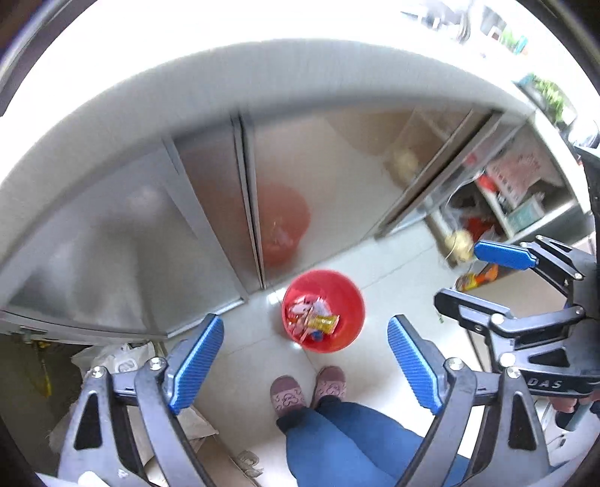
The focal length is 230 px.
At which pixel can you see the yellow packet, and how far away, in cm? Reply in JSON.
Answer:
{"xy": [324, 322], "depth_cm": 63.1}

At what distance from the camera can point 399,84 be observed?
0.444 ft

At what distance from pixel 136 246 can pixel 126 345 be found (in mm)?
467

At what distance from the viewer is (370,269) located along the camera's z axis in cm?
83.4

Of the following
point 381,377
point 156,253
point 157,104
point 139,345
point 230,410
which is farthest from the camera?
point 381,377

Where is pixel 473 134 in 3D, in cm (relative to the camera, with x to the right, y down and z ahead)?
(35.9, -25.2, 34.1)

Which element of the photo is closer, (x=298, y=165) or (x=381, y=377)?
(x=298, y=165)

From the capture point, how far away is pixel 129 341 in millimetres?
427

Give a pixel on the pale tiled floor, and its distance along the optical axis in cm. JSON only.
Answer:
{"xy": [244, 333], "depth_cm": 70.3}

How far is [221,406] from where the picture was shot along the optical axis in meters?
0.604

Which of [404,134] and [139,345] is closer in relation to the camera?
[404,134]

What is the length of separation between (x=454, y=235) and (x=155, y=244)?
39.32 inches

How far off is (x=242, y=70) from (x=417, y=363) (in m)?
0.151

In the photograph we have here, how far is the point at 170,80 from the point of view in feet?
0.219

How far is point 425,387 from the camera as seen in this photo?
0.066 meters

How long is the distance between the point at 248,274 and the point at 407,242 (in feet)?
2.265

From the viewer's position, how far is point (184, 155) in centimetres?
13.4

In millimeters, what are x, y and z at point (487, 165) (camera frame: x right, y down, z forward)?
(647, -310, 574)

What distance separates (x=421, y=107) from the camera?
7.64 inches
